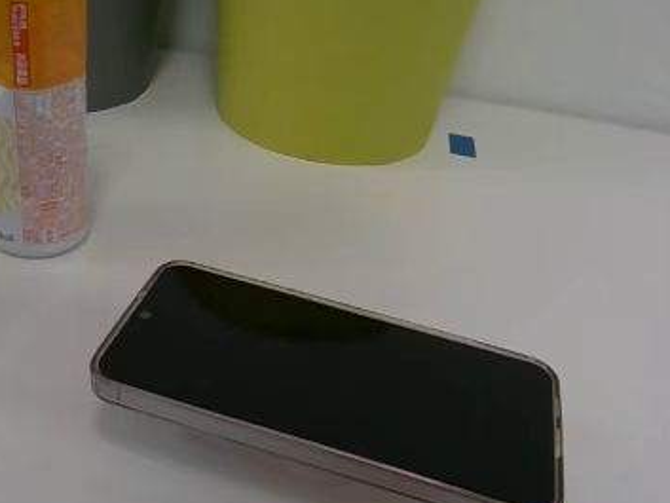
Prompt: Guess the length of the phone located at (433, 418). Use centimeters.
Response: 16.2 centimeters

